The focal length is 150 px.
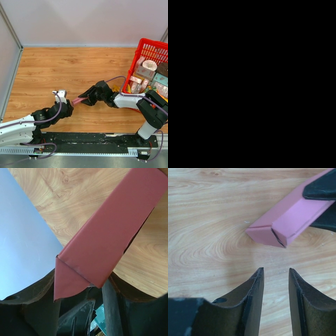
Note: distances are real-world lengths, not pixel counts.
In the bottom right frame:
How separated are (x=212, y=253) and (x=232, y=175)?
0.364 ft

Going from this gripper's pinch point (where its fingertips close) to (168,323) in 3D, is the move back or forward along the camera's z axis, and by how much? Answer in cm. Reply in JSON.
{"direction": "back", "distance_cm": 11.4}

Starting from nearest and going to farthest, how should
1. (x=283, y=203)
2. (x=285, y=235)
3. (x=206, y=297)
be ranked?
(x=285, y=235)
(x=283, y=203)
(x=206, y=297)

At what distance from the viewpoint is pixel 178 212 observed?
0.20m

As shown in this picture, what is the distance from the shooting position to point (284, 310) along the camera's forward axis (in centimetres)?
21.8

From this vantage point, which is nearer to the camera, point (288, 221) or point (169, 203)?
point (288, 221)

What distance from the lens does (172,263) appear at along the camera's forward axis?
0.20 m

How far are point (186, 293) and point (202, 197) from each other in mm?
123

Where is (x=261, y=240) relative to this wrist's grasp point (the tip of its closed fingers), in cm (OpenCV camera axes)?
(-1.2, -3.2, 4.2)

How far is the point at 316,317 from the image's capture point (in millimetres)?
45

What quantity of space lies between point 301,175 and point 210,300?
0.752 feet

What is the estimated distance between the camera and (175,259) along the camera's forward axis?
7.89 inches

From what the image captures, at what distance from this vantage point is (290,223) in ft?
0.45

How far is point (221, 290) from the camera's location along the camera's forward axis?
0.677 ft

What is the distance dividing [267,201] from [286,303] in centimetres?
15.4

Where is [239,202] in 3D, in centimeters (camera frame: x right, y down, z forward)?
(-1.6, -6.9, 21.7)

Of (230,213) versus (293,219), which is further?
(230,213)

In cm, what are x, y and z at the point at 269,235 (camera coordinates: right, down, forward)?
(1.8, -1.7, 15.3)

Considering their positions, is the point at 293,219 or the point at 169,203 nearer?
the point at 293,219

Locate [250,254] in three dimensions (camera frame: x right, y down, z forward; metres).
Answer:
(-0.001, 0.004, 0.215)

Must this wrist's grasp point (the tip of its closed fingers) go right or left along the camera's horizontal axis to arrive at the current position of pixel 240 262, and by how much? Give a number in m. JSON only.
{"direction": "left", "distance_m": 0.039}

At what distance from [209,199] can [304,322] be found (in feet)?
0.64

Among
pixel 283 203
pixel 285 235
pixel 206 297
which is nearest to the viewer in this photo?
pixel 285 235

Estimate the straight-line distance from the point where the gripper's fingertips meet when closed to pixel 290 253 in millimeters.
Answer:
87

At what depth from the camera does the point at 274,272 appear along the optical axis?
219 millimetres

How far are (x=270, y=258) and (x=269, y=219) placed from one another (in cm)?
7.9

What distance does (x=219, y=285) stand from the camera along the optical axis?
0.677 ft
